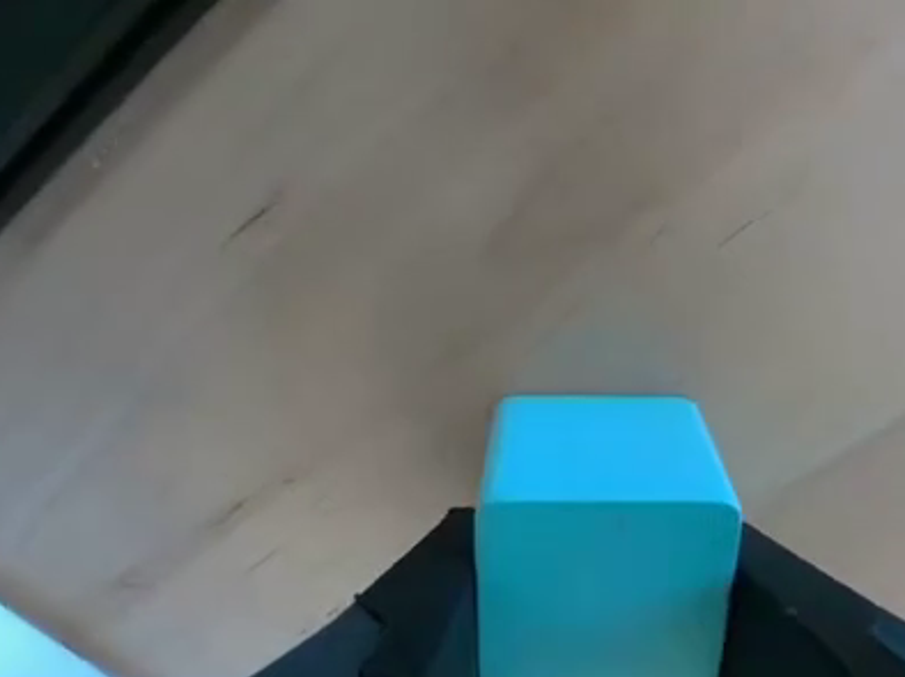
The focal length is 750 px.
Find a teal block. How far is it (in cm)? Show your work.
Location: (609, 508)
Opposite edges: (476, 549), (736, 549)
Apparent size = 736 - 476 = 260 px
Physical size ~ 3.0 cm
Depth = focal length * physical size / apparent size = 750 * 3.0 / 260 = 8.7 cm
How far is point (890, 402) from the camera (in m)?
0.115
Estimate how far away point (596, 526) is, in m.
0.084
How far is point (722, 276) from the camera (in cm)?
10.7
